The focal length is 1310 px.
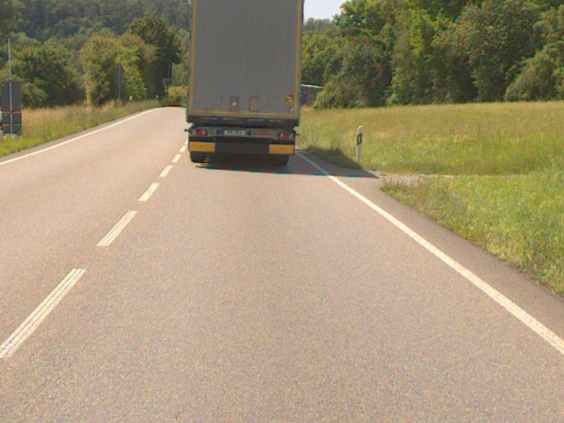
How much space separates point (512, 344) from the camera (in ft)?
28.2

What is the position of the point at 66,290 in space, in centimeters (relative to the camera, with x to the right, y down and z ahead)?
(-173, 60, 1063)

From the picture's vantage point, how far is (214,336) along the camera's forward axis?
28.6ft

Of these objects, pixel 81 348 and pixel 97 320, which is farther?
pixel 97 320

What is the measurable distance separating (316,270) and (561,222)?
5.44 m

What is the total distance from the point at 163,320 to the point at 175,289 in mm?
1436

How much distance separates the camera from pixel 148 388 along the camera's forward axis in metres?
7.14

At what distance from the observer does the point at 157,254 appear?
13.1 meters

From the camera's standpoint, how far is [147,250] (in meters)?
13.5

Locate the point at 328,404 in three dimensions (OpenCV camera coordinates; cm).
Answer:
(24, 94, 680)

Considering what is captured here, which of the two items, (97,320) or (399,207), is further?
(399,207)

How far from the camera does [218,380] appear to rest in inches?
293

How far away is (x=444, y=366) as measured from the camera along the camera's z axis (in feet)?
25.9

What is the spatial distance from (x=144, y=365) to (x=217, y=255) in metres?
5.65

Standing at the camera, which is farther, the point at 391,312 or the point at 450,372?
the point at 391,312

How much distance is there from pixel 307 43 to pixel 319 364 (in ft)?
70.3

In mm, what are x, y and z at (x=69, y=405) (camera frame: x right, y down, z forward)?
(-1089, 943, 6807)

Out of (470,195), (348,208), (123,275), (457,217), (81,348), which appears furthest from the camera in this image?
(470,195)

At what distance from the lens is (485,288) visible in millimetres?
11234

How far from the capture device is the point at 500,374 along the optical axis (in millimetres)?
7737

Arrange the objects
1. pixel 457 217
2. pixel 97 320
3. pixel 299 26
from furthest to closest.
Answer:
pixel 299 26 > pixel 457 217 > pixel 97 320

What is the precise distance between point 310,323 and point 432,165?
75.8ft

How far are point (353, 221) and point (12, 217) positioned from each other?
14.5 ft
